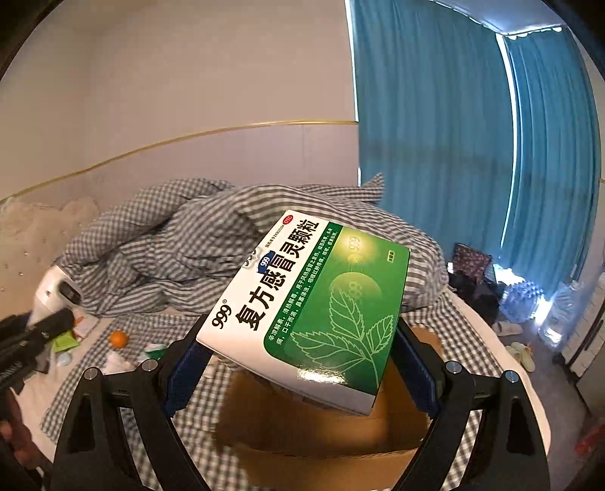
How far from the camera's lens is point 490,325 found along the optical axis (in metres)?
1.14

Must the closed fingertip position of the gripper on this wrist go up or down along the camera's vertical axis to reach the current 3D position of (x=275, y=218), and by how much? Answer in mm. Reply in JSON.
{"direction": "up", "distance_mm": 110}

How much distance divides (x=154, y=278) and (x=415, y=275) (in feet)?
2.41

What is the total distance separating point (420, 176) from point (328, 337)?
1.67 meters

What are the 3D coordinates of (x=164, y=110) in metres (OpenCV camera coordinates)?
(-0.894, -0.929, 1.108)

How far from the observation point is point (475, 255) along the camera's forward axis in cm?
159.2

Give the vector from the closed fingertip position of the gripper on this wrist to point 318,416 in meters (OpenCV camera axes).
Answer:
(0.027, 0.251, 0.210)

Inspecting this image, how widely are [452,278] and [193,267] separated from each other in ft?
5.94

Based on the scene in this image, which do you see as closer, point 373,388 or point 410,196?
point 373,388

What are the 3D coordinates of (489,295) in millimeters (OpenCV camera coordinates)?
(1479, 333, 1397)

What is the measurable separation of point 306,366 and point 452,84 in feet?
6.48

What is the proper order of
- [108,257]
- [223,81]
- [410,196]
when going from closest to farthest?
[108,257]
[223,81]
[410,196]

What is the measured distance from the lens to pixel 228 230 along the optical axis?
53.0cm

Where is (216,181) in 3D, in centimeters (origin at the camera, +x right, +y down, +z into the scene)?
(-28.4, -23.6, 70.8)

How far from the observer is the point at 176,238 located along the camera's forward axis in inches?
22.34

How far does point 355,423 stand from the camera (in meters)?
0.32

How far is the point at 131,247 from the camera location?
1.920 feet

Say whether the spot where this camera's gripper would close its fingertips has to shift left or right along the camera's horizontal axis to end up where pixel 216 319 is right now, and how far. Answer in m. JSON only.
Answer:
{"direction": "left", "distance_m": 0.037}

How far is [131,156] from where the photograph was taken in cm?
119.9

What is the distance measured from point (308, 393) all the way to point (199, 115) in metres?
1.55

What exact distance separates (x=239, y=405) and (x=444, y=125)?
1859 millimetres

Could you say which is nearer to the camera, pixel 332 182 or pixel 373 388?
pixel 373 388

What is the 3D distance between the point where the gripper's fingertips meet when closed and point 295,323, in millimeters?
41

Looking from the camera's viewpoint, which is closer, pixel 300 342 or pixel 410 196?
pixel 300 342

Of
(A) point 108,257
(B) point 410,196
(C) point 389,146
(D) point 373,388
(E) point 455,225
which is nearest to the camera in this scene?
(D) point 373,388

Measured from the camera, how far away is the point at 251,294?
3.81 inches

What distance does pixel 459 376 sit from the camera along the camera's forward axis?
0.06 meters
